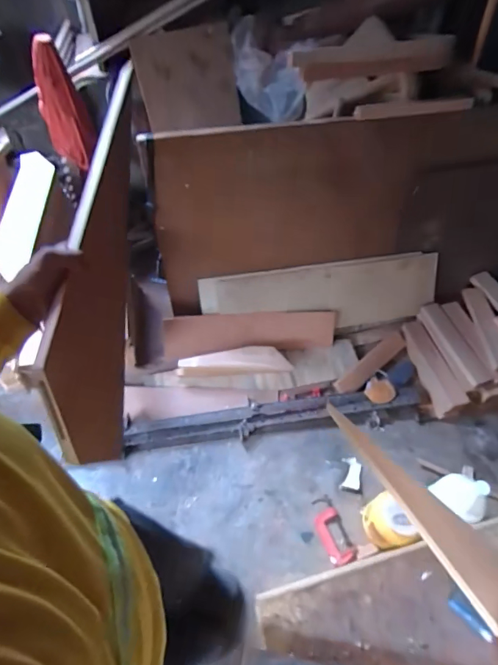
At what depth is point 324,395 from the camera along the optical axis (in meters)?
1.581

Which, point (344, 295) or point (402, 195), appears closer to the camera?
point (402, 195)

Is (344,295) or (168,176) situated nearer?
(168,176)

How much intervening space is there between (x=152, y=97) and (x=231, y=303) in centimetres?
80.6

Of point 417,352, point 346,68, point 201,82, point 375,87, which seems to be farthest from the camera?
point 417,352

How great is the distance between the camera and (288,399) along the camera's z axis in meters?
1.594

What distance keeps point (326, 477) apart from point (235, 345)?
2.021 feet

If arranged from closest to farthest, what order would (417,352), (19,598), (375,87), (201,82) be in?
(19,598), (375,87), (201,82), (417,352)

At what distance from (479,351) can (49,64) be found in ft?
6.010

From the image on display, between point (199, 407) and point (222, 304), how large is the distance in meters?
0.422

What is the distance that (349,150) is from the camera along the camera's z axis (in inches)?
46.33

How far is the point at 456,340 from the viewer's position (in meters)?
1.618

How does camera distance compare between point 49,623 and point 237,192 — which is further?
point 237,192

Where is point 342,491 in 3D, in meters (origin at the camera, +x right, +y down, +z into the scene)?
(0.336, 0.567, 1.396)

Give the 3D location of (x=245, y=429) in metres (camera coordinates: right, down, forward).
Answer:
(-0.013, 0.369, 1.489)

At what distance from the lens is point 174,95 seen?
1433 millimetres

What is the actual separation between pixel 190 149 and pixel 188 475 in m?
1.099

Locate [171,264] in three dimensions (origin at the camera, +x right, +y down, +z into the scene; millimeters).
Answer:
(-291, -257, 1470)

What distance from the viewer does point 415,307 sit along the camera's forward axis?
5.569 feet

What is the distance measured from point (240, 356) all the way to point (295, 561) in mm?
740

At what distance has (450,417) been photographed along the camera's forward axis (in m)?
1.539

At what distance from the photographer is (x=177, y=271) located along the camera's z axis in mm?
1491

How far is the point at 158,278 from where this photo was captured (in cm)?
177.9
